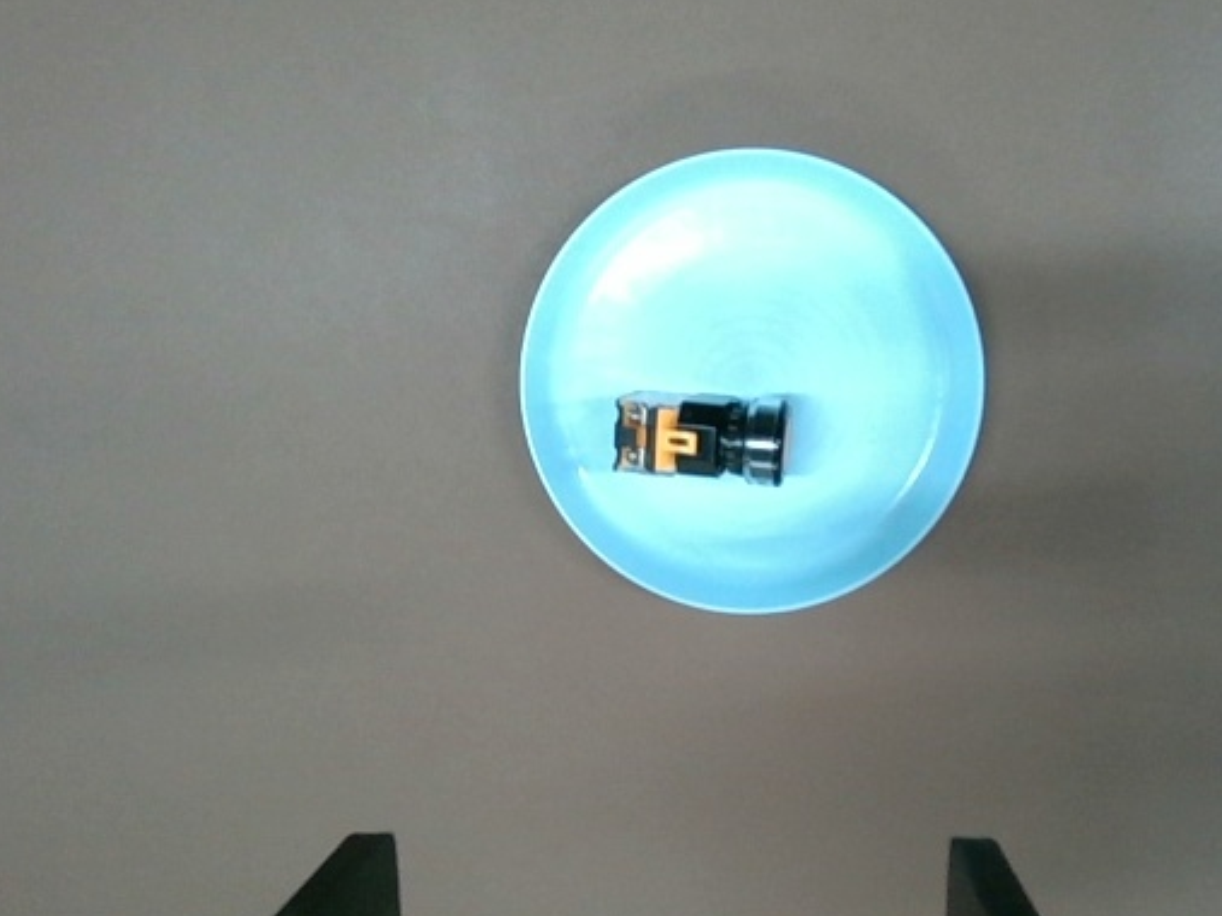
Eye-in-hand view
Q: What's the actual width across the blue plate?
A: The real-world width of the blue plate is close to 185 millimetres.
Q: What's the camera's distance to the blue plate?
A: The depth of the blue plate is 376 millimetres.
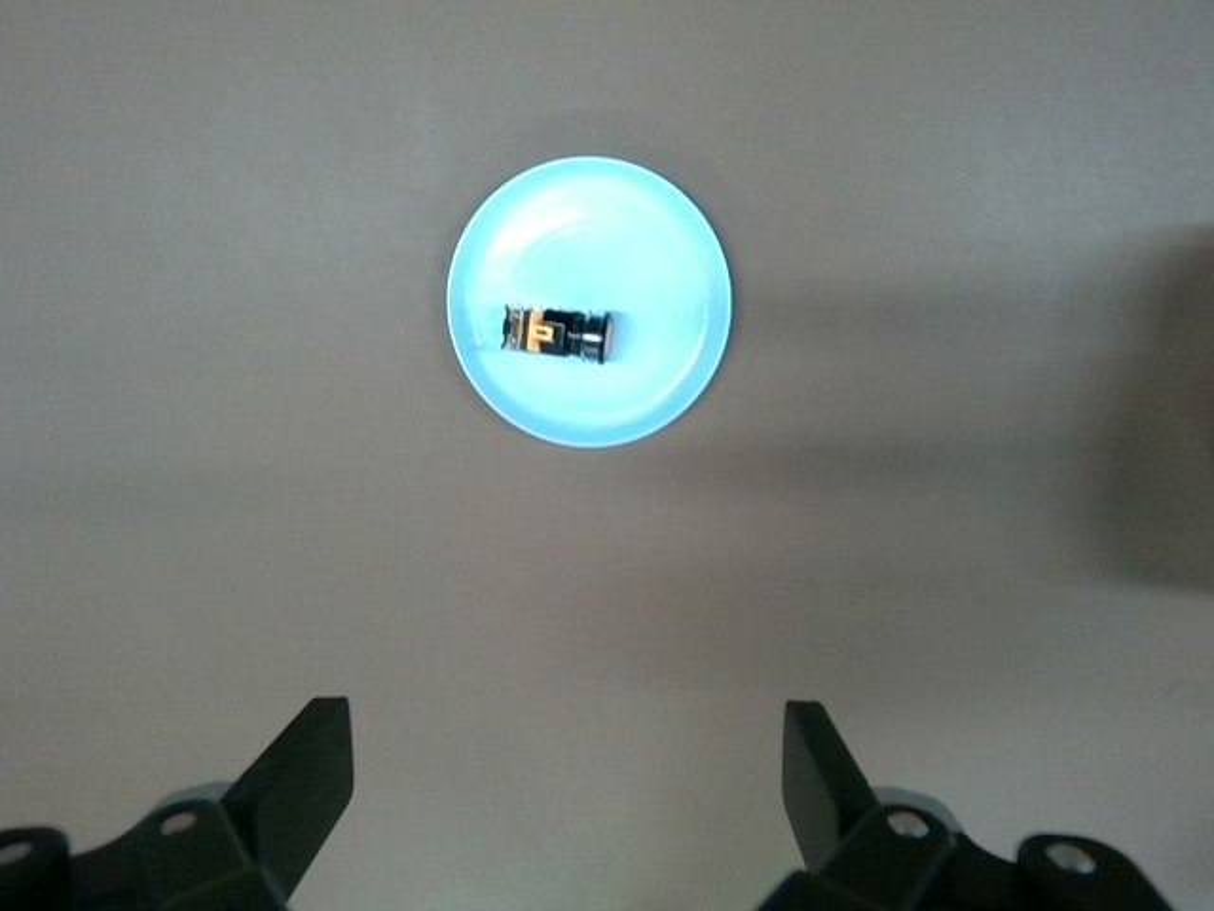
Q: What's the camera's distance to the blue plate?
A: The depth of the blue plate is 482 millimetres.
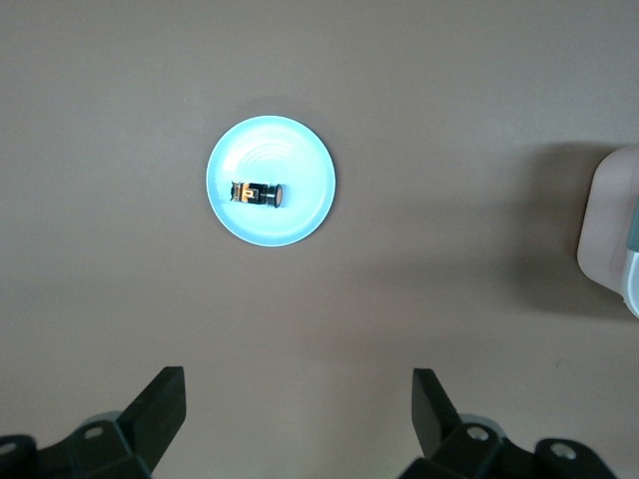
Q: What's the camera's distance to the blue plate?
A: The depth of the blue plate is 560 millimetres.
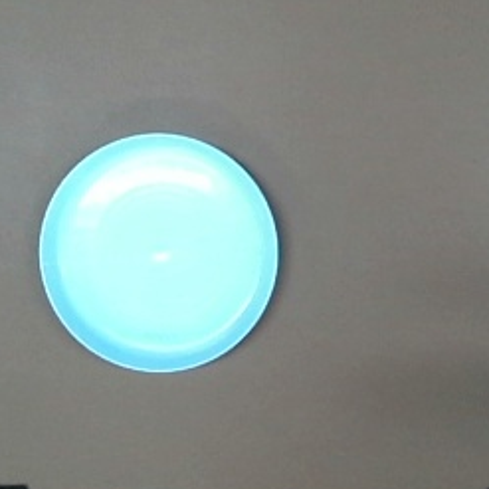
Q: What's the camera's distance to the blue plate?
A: The depth of the blue plate is 609 millimetres.
